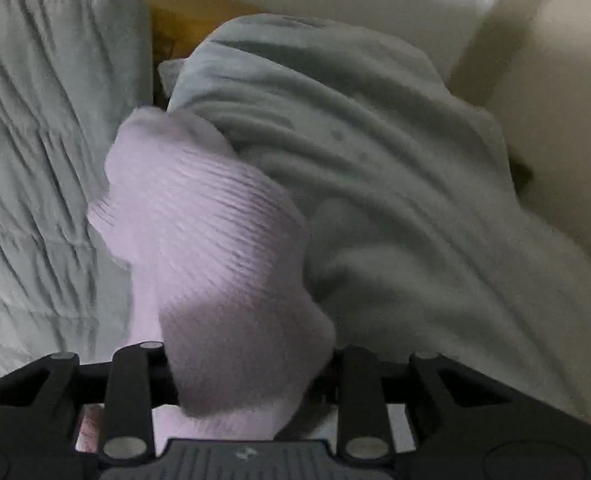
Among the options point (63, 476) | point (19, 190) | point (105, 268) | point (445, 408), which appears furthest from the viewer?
point (105, 268)

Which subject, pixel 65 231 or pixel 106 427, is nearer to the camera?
pixel 106 427

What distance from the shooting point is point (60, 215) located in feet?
1.15

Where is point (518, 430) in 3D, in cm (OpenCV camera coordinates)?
(3.9, 3.2, 5.8)

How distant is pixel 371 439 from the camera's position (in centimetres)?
6.1

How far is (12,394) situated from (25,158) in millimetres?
327

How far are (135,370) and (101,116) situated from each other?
281 mm

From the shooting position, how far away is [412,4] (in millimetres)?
515

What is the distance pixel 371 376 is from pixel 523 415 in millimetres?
35

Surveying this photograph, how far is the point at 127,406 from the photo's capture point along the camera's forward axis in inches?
2.60

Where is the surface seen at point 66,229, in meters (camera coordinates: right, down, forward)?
(-0.226, -0.010, 0.361)

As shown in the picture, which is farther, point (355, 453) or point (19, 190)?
point (19, 190)

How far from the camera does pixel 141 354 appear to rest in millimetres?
89

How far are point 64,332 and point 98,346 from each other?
50mm

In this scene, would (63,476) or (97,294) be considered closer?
(63,476)

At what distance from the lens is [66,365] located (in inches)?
3.03

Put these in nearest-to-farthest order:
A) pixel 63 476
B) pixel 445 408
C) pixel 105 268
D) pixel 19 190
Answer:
pixel 63 476 < pixel 445 408 < pixel 19 190 < pixel 105 268

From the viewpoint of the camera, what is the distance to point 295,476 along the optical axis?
52mm

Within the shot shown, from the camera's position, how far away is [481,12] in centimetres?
52.4

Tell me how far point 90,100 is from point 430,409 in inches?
12.69

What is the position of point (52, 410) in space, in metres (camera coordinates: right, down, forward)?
(-0.042, 0.031, 0.059)

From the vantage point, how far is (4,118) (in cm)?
28.5

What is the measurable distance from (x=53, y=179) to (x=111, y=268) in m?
0.11
